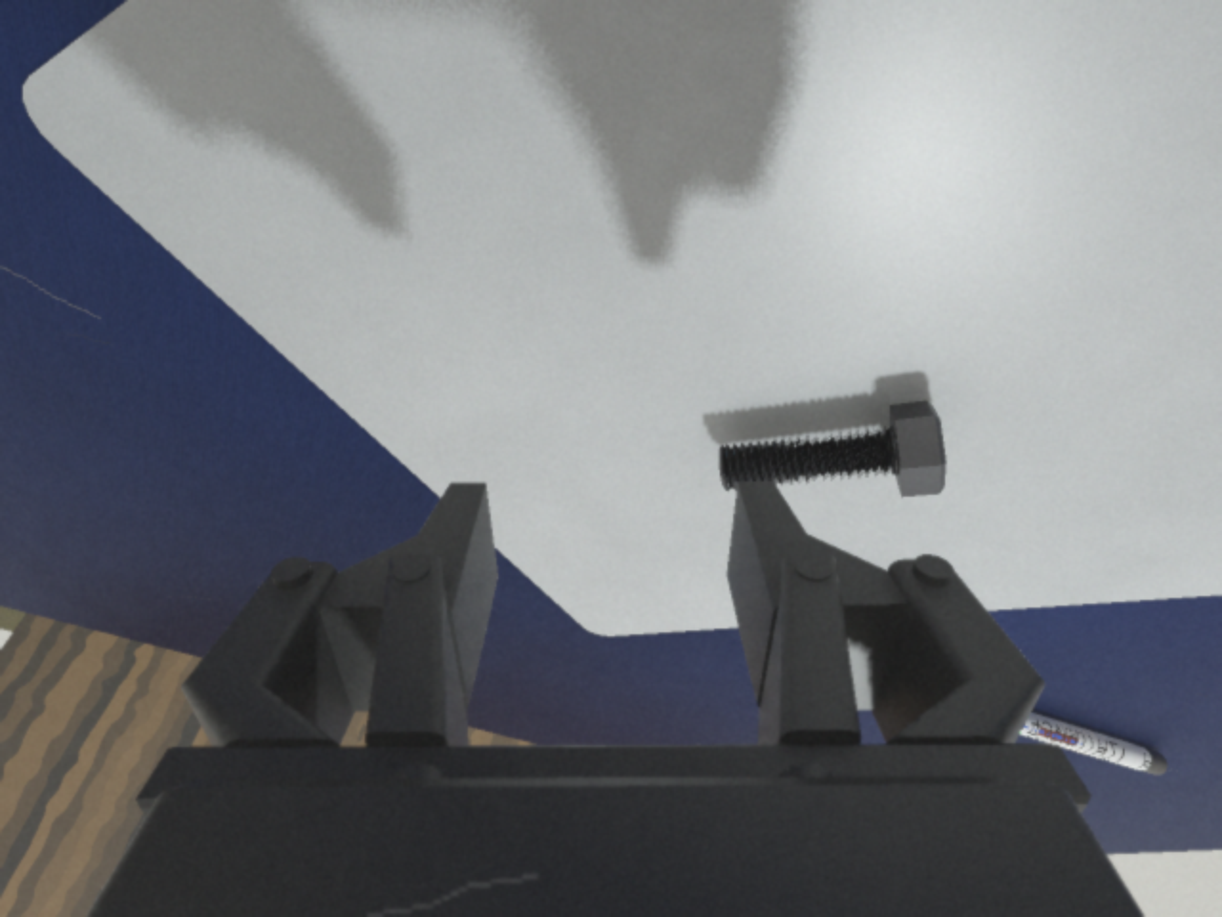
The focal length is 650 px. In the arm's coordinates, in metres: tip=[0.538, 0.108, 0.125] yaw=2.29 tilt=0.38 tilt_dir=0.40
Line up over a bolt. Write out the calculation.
Bolt: at (894, 449)
Going straight down, the gripper lands at: (641, 320)
Error right in the picture ≈ 0.058 m
Error up in the picture ≈ -0.020 m
Picture right, in the arm's axes = (cos(yaw), sin(yaw)) = (cos(2.29), sin(2.29)) = (-0.659, 0.752)
Picture up, in the arm's axes = (-sin(yaw), cos(yaw)) = (-0.752, -0.659)
Move = error right × picture right + error up × picture up = 0.058 × (-0.659, 0.752) + (-0.020) × (-0.752, -0.659) = (-0.023, 0.057) m
Target = tip + move = (0.538, 0.108) + (-0.023, 0.057) = (0.515, 0.165) m
Length of the move = √((-0.023)² + 0.057²) = 0.061 m
Lined up already (within 0.02 m)? 0.061 ≥ 0.02, so no
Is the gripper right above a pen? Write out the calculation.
Pen: at (1095, 744)
Going straight down, the gripper lands at: (641, 320)
Error right in the picture ≈ 0.215 m
Error up in the picture ≈ -0.220 m
Picture right, in the arm's axes = (cos(yaw), sin(yaw)) = (cos(2.29), sin(2.29)) = (-0.659, 0.752)
Picture up, in the arm's axes = (-sin(yaw), cos(yaw)) = (-0.752, -0.659)
Move = error right × picture right + error up × picture up = 0.215 × (-0.659, 0.752) + (-0.220) × (-0.752, -0.659) = (0.024, 0.307) m
Target = tip + move = (0.538, 0.108) + (0.024, 0.307) = (0.562, 0.415) m
Length of the move = √(0.024² + 0.307²) = 0.308 m
Lined up (within 0.02 m)? 0.308 ≥ 0.02, so no
